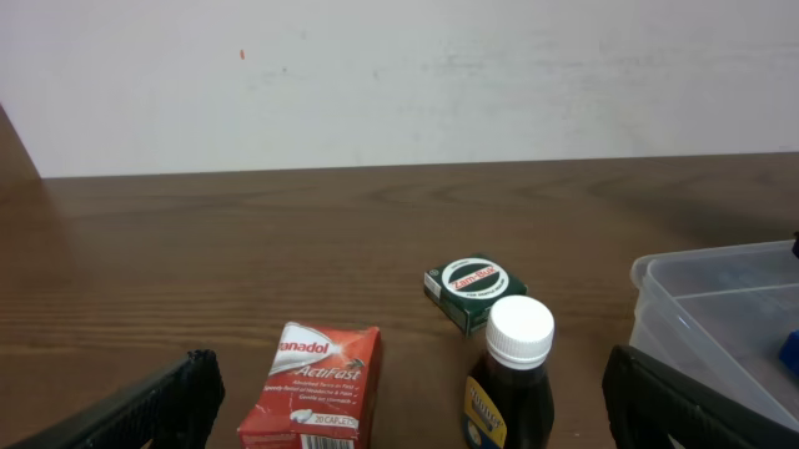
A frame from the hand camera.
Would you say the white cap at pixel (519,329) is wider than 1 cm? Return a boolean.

True

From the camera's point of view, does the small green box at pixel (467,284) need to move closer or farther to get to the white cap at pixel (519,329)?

Closer

